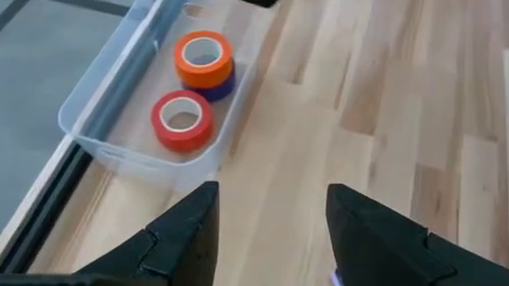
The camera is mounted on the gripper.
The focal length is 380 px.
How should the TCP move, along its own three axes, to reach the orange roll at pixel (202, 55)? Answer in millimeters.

left: 56, up: 4, forward: 324

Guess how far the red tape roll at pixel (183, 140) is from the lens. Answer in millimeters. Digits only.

374

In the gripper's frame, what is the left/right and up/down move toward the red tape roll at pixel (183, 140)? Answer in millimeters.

left: 71, down: 71

